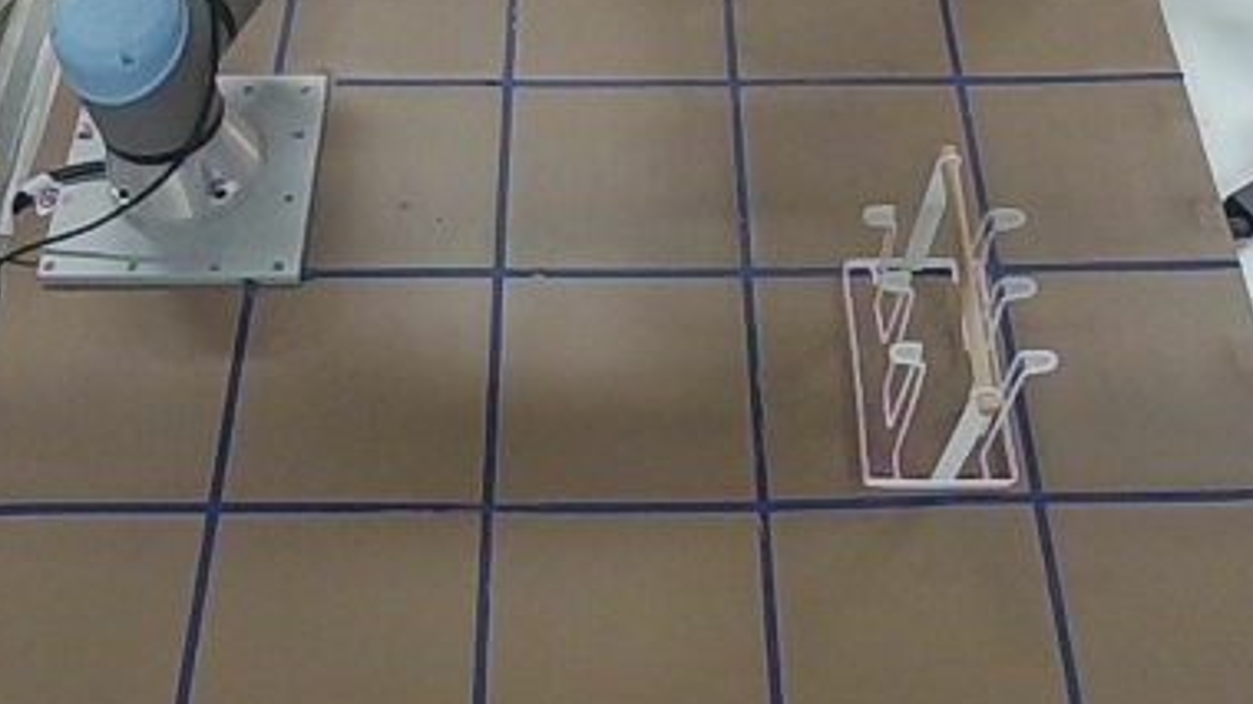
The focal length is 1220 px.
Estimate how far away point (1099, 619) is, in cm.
100.7
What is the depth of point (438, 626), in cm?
101.1
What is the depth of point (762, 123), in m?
1.267
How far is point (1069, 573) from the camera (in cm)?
102.8
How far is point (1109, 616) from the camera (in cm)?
100.7
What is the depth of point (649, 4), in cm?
135.5
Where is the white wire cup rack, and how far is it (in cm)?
(933, 385), 111.5 cm
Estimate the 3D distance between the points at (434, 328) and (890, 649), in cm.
49.9
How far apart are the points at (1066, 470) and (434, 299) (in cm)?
59.8
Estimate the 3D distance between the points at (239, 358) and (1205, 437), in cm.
88.0
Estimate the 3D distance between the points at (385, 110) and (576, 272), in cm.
28.6
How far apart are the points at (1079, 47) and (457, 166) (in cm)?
67.9
